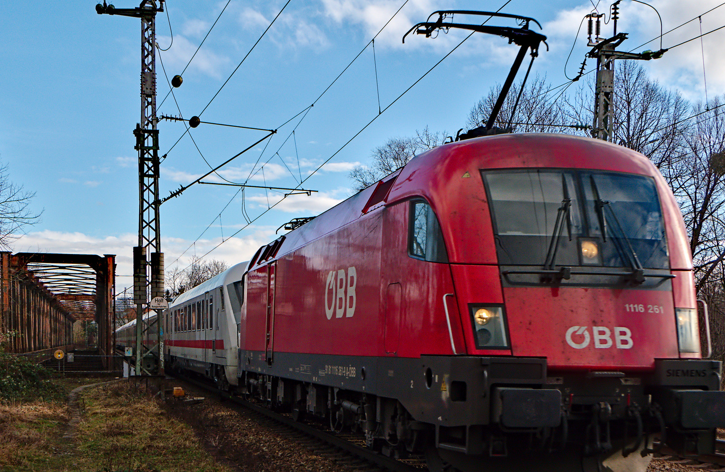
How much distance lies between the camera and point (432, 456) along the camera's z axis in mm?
7073

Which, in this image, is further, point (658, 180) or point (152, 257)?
point (152, 257)

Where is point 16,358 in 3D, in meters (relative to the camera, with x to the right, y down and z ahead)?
(-9.03, 3.19, 17.01)

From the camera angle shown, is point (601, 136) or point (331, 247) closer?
point (331, 247)

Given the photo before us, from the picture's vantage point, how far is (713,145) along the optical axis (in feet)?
77.5

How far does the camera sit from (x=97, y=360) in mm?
32959

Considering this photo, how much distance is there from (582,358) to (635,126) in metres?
20.4

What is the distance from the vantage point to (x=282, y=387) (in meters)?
12.4

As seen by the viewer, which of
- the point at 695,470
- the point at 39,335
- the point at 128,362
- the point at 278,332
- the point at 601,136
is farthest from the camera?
the point at 39,335

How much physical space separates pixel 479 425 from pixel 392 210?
8.41ft

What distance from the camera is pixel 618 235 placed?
6331mm

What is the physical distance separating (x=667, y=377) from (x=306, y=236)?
662 centimetres

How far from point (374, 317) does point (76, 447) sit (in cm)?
611

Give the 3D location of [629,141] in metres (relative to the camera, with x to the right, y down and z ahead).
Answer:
(9.37, -3.32, 23.67)

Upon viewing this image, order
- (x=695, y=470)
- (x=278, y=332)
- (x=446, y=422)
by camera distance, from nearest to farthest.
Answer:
(x=446, y=422) → (x=695, y=470) → (x=278, y=332)

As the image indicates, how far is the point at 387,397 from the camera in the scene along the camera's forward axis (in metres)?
7.28

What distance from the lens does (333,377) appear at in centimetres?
905

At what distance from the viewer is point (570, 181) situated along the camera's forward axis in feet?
21.2

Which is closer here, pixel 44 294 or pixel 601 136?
pixel 601 136

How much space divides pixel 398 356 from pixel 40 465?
17.9ft

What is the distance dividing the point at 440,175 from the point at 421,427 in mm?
2523

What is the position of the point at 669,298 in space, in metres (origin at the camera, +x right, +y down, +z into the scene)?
(2.84, 0.58, 6.23)

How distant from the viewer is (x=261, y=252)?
48.8 feet
